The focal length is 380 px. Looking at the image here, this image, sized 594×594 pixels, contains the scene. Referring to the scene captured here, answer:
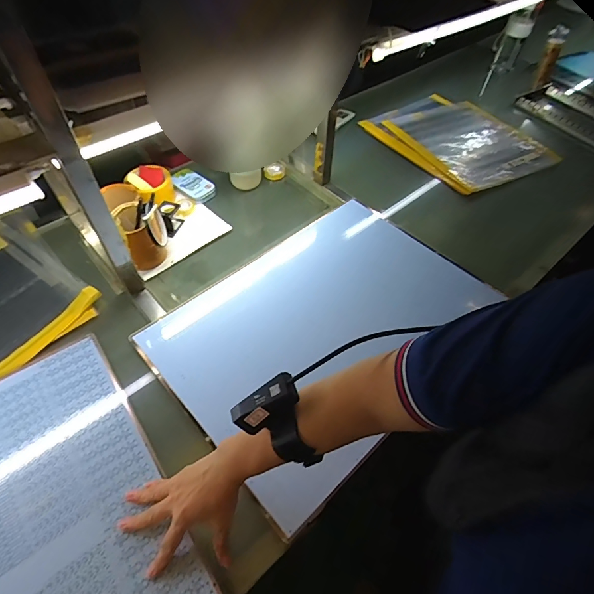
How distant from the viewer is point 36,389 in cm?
59.3

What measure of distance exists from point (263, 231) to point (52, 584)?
75.7 cm

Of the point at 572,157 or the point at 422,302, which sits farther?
the point at 572,157

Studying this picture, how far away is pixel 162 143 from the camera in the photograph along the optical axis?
146.9cm

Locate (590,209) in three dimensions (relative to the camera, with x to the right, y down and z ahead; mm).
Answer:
(873, -261, 1127)

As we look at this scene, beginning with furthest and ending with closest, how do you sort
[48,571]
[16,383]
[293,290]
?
[293,290], [16,383], [48,571]

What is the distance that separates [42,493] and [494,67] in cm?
194.4

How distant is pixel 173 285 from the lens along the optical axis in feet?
2.45

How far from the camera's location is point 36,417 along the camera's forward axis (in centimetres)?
56.7

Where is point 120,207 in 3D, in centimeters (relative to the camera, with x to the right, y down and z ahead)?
(-34.1, -17.3, 73.0)

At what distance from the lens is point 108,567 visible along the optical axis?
458 millimetres

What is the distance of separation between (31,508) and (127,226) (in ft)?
1.57

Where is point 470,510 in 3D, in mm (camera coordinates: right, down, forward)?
(112, 138, 245)

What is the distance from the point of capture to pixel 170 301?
71.8 cm

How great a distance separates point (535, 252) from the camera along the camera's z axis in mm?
1260

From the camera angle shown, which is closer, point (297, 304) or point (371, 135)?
point (297, 304)

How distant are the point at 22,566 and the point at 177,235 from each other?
1.949 feet

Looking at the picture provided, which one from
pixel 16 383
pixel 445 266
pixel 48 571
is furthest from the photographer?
pixel 445 266

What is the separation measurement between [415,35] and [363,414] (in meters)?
0.76

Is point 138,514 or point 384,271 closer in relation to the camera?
point 138,514

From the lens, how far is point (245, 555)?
476 millimetres

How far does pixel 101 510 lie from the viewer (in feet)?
1.62

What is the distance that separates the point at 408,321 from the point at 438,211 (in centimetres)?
42.9
